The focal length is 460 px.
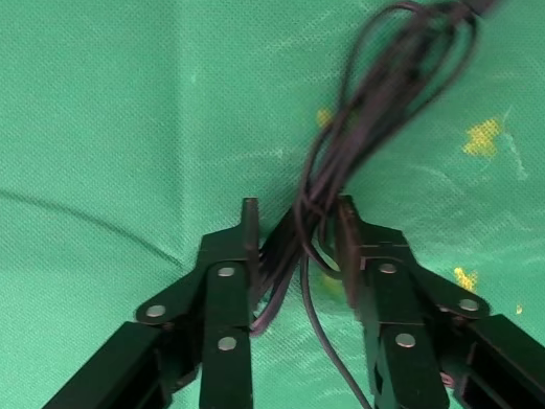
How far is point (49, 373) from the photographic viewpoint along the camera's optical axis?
205mm

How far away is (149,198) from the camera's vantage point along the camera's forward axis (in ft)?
0.596

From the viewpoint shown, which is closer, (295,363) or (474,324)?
(474,324)

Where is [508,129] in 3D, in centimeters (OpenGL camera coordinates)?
(8.5, 2.7, -16.4)

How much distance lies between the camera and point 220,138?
0.171 m

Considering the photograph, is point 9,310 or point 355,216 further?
point 9,310

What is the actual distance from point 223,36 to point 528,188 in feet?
0.411

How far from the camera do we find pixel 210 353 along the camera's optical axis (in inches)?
3.27

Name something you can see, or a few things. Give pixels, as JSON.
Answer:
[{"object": "thin black mouse cord", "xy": [368, 99]}]

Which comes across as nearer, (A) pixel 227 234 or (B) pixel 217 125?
(A) pixel 227 234

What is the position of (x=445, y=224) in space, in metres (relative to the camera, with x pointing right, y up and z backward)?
(0.065, -0.008, -0.174)

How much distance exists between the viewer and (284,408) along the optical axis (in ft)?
0.679

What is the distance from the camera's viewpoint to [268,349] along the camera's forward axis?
19.8 centimetres

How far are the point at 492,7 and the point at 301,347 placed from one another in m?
0.149

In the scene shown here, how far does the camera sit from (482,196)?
0.171 m

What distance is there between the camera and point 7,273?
0.630 ft

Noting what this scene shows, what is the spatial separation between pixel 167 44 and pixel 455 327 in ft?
0.430

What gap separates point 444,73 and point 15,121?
0.524 feet
